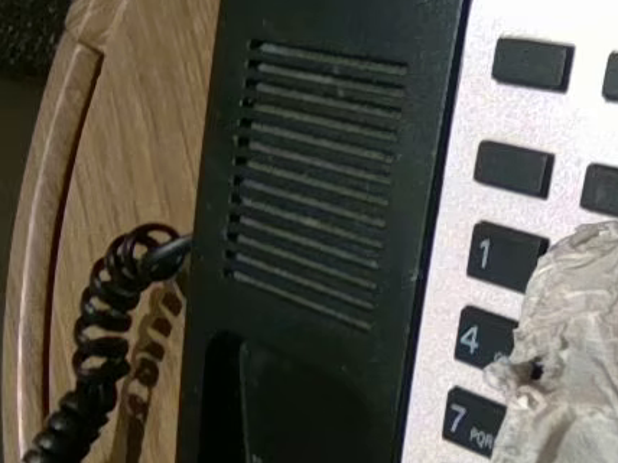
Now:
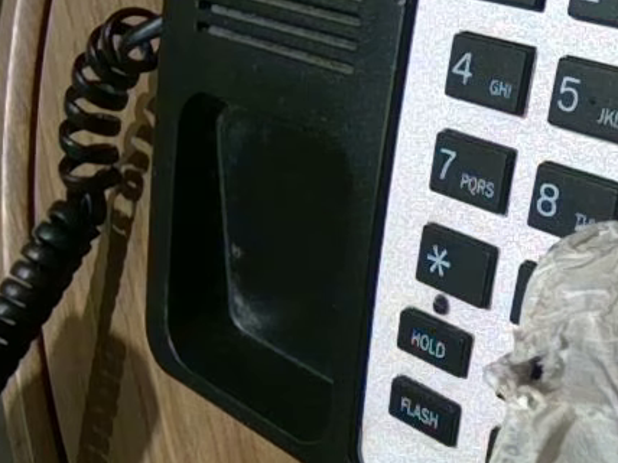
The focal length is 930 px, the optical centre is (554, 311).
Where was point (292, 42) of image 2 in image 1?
[313, 297]
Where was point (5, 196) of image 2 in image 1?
[20, 379]
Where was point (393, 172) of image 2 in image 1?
[409, 418]
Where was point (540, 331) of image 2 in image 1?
on the gripper
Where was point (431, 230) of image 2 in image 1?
out of view
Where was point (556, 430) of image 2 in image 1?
on the gripper
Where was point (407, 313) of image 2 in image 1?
out of view
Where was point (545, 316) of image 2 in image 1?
on the gripper
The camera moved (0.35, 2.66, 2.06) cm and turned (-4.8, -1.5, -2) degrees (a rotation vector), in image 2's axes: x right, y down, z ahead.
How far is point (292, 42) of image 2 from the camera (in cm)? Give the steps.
In image 1: (313, 297)
Lens distortion: small
Without the rotation = (313, 297) rotated by (4.8, 1.5, 2) degrees = (340, 211)
Parallax in y = 211 − 42 = 169 px
Pixels from centre = 211 − 311 = -100 px
Depth = (focal length × move down − pixels from centre × move ahead) ÷ parallax = (930 × 2.66 − (-100) × 2.06) ÷ 169 = (2473.8 − (-206)) ÷ 169 = 2679.8 ÷ 169 = 15.9 cm
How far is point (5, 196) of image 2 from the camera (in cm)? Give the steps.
In image 1: (20, 379)
Lens distortion: too large to triangulate
Depth ≈ 28.6 cm
